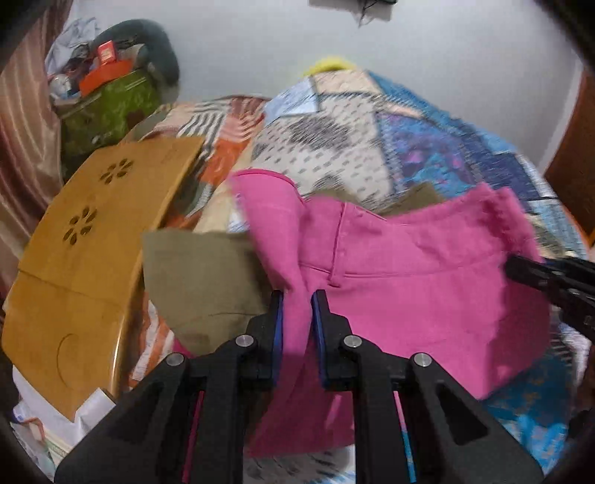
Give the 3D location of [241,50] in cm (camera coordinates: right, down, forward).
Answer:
(-28.8, -95.8, 83.3)

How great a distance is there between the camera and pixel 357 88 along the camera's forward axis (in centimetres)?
34.6

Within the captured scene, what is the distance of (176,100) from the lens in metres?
1.01

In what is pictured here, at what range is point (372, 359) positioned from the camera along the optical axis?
0.06 meters

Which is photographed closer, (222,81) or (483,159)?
(483,159)

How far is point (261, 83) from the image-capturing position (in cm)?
99.9

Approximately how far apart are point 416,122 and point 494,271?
29.6 centimetres

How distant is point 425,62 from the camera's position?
816mm

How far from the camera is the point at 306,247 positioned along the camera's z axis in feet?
0.46

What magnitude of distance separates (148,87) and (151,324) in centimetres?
126.0

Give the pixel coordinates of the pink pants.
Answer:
[402, 283]

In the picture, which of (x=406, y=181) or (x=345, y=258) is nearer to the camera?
(x=345, y=258)

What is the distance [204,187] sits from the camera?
0.40 metres

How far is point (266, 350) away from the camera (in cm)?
7.4

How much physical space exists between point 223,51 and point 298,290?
1280 mm

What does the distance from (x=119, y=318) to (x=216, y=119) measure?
53.1 cm

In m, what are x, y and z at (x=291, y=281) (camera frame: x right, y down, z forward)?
(-0.004, 0.021, 0.113)

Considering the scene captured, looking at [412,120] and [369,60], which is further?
[369,60]
